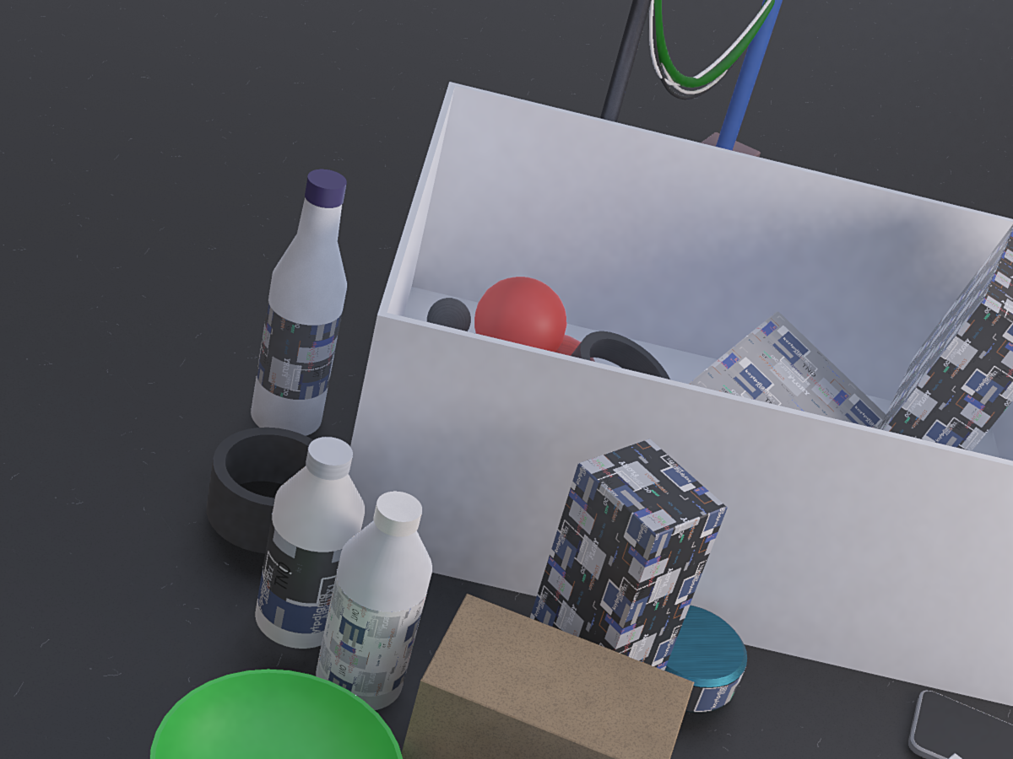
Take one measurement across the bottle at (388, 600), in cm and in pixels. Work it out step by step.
True size ≈ 6.1 cm
Edge pixels: (333, 587), (421, 609)
Size in pixels = √((421 − 333)² + (609 − 587)²) = 91 px
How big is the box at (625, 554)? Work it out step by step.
True size ≈ 14.0 cm
Edge pixels: (591, 642), (665, 453)
Size in pixels = √((665 − 591)² + (642 − 453)²) = 203 px
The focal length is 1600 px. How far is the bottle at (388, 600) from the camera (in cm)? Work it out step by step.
Distance = focal length × true size / size in pixels = 1600 × 6.1 / 91 = 107.3 cm
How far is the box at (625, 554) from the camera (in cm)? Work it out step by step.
Distance = focal length × true size / size in pixels = 1600 × 14.0 / 203 = 110.3 cm
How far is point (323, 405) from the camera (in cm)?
133.9
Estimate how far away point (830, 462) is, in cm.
114.1
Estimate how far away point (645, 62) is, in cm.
213.5
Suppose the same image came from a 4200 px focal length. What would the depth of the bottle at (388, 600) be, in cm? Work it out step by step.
Distance = focal length × true size / size in pixels = 4200 × 6.1 / 91 = 281.5 cm
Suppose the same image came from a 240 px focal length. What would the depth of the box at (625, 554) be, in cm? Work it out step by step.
Distance = focal length × true size / size in pixels = 240 × 14.0 / 203 = 16.6 cm
